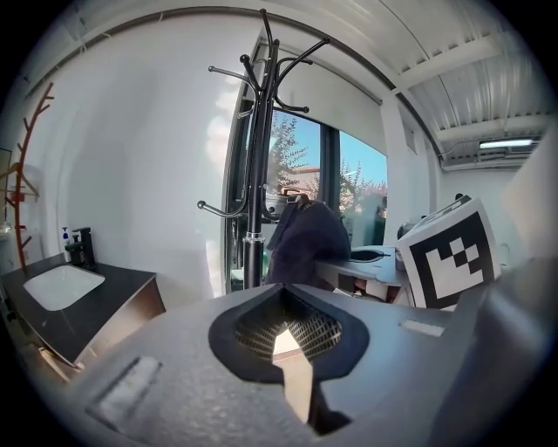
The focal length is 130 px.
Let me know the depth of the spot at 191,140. 429mm.
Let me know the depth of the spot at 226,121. 465mm.
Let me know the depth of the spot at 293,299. 90mm.
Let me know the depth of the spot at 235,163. 728mm.
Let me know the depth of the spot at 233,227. 819mm.
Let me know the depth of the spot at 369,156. 1128mm.
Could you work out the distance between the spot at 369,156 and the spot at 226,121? 1353mm.
